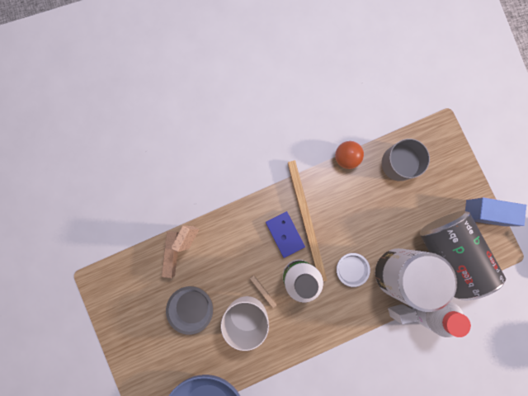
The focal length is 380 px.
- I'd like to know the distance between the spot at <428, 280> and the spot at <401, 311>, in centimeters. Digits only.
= 9.2
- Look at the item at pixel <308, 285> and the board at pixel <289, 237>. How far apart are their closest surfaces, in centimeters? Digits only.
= 1.0
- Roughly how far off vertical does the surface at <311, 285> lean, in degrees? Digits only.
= 90
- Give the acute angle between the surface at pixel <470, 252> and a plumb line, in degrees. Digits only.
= 86
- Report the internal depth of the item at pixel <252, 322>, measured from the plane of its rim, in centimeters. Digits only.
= 7.3
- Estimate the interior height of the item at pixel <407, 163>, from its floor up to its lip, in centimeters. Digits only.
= 3.5
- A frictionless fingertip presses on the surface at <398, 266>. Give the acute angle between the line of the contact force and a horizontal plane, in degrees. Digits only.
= 1
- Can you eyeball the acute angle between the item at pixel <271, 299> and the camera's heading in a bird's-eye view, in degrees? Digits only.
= 41
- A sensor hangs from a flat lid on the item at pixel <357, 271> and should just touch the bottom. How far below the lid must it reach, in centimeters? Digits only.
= 1.1
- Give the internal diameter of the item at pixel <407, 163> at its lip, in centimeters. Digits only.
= 5.7
